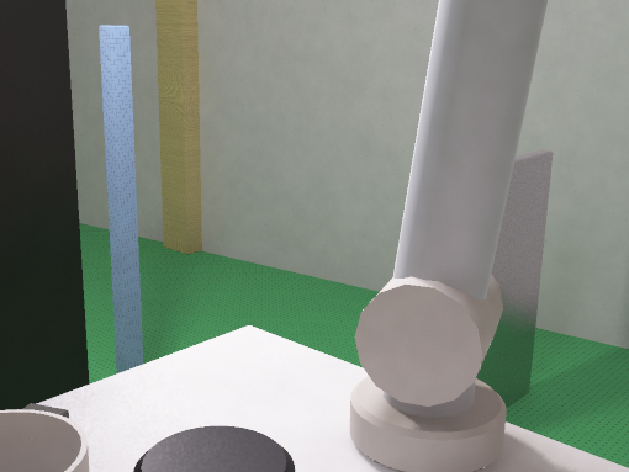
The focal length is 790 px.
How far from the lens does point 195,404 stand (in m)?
0.648

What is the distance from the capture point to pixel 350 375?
0.708 meters

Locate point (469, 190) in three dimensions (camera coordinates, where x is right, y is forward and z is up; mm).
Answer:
(100, 515, 29)

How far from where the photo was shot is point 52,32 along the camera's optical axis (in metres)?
0.944

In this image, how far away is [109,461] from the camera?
0.563 m

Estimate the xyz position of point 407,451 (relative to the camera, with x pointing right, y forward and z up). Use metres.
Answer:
(0.064, 0.547, -0.148)

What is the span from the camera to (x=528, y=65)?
50.2 cm

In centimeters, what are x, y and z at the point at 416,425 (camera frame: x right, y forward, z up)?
(7.1, 55.2, -13.2)

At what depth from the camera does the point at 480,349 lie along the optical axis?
0.521 m

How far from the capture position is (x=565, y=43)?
2.539 meters

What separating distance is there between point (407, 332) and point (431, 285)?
0.120ft

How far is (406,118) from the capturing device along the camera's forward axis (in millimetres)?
2906

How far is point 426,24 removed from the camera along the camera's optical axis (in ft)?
9.140
